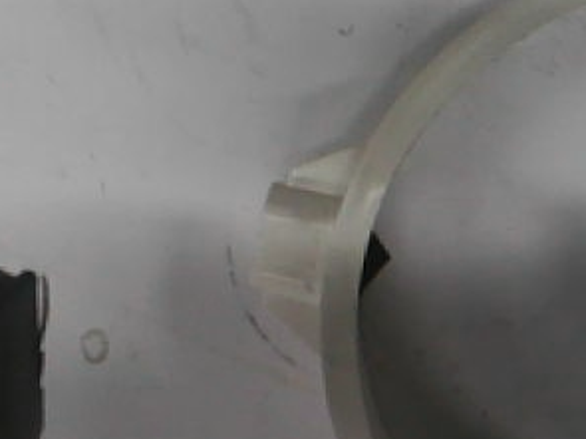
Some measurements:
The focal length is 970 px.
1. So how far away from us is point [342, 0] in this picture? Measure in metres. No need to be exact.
0.17 m
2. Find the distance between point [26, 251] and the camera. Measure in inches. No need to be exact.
7 in
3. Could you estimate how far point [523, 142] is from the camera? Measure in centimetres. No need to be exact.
17 cm
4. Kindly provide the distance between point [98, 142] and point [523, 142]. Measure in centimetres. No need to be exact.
7 cm
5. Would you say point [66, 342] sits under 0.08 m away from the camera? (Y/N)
N
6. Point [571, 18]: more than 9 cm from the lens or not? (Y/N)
Y
